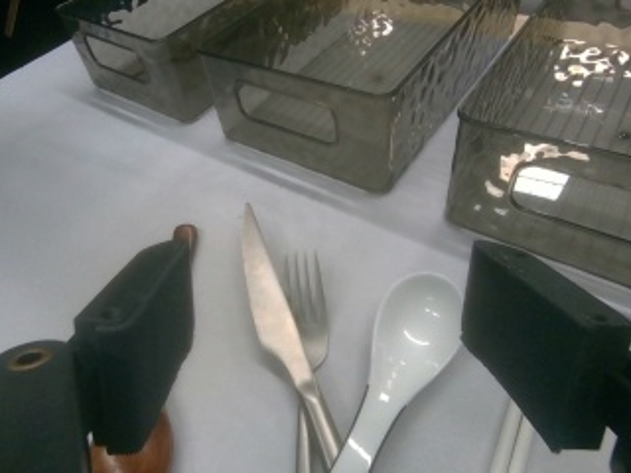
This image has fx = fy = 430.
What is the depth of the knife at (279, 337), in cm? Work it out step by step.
Actual span ≈ 1.8 cm
Edge pixels: (263, 344), (296, 332)
Apparent span = √((296 − 263)² + (344 − 332)²) = 35 px
Depth = focal length × actual span ÷ apparent span = 430 × 1.8 ÷ 35 = 22.1 cm
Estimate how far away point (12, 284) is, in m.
0.28
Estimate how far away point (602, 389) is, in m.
0.07
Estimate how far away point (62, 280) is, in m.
0.28
